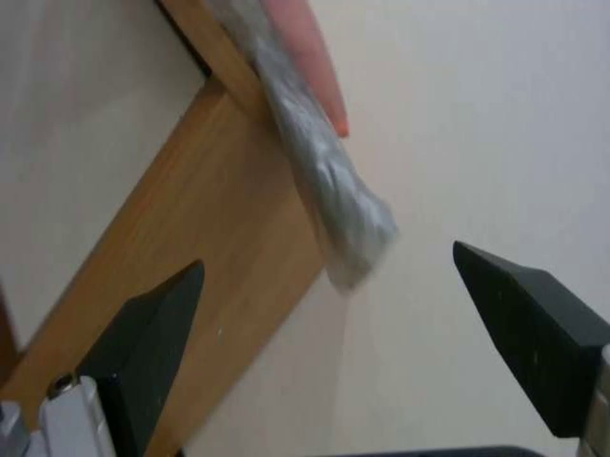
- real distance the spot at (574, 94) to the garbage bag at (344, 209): 40.8 cm
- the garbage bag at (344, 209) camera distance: 14.8 cm
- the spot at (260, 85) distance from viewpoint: 16.0 cm
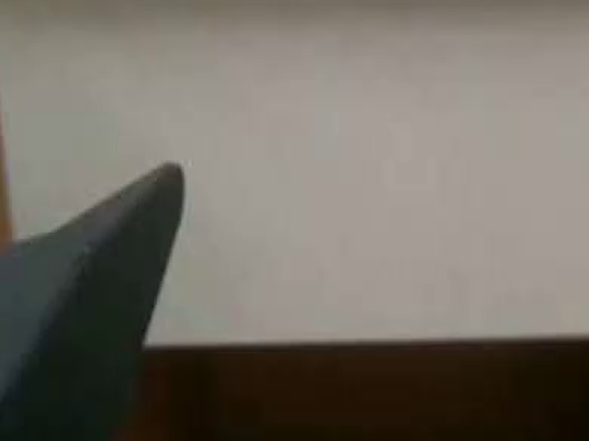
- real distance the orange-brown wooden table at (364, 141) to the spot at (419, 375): 41.1 cm
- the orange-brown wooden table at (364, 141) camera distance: 36.1 cm
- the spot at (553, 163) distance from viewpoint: 34.7 cm
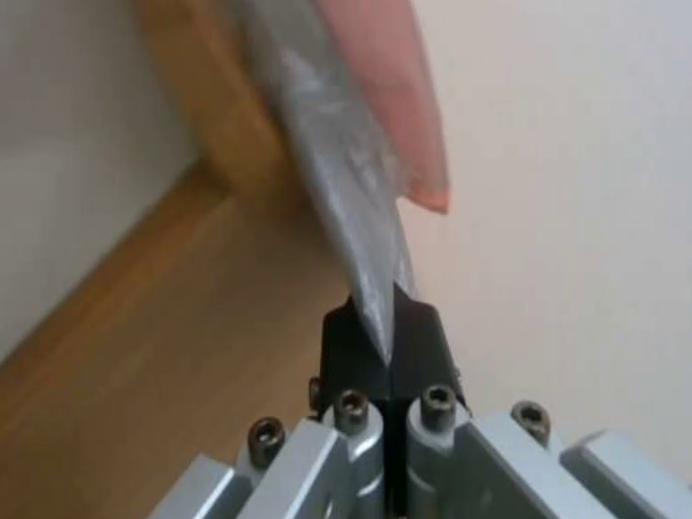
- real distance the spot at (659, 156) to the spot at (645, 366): 13.4 cm
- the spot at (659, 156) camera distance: 37.0 cm
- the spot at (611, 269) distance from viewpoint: 36.7 cm
